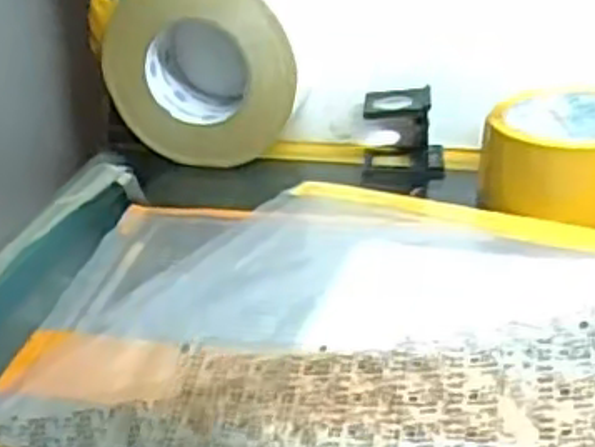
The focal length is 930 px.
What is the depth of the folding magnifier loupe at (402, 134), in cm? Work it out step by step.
Edge pixels: (403, 89), (403, 193)
True size ≈ 7.3 cm
Apparent size = 193 − 89 = 104 px
Depth = focal length × true size ÷ apparent size = 930 × 7.3 ÷ 104 = 65.3 cm
